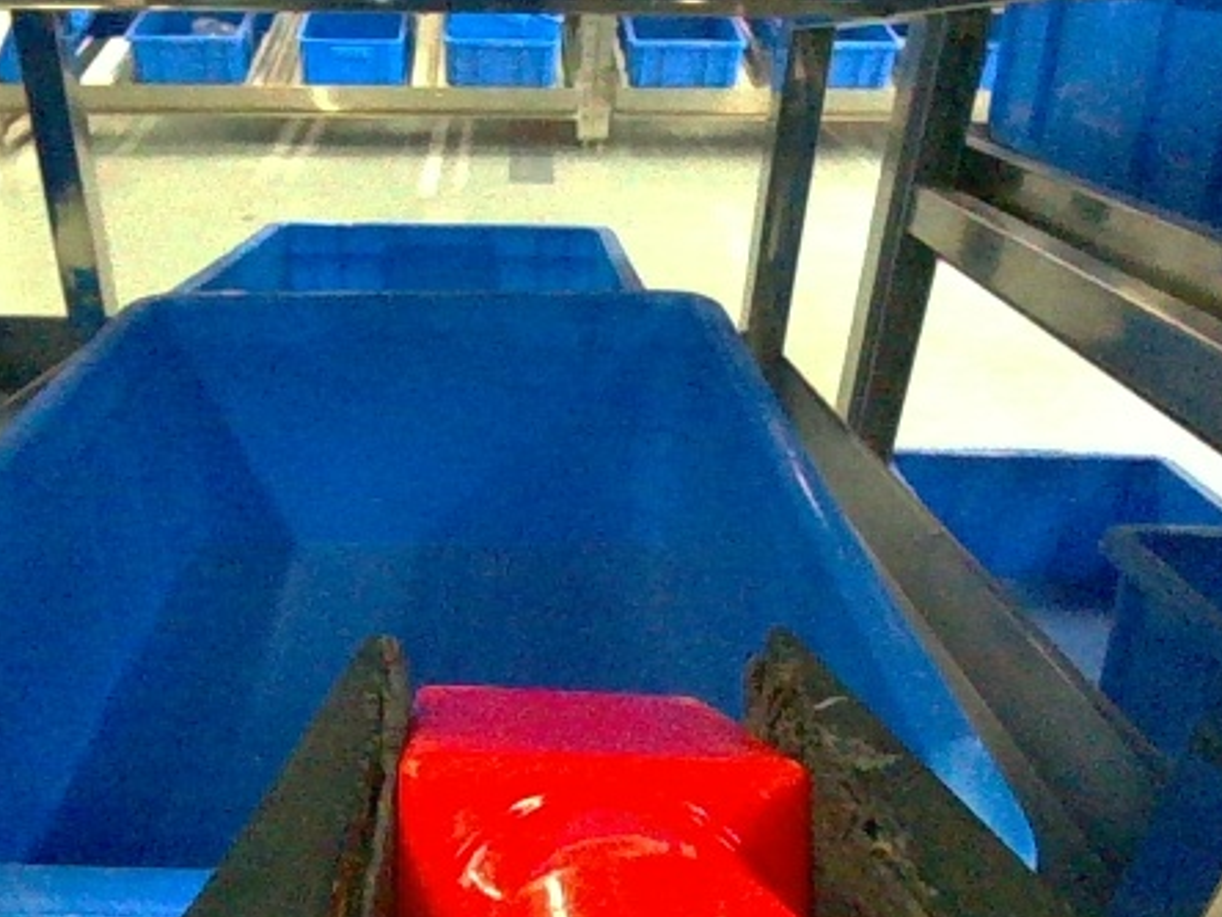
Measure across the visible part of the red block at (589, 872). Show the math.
Physical size ≈ 2.9 cm
Edges: (400, 872), (807, 872)
Apparent size = 807 - 400 = 407 px
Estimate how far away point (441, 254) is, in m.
1.069
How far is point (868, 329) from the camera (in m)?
1.004
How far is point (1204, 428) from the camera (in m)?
0.571
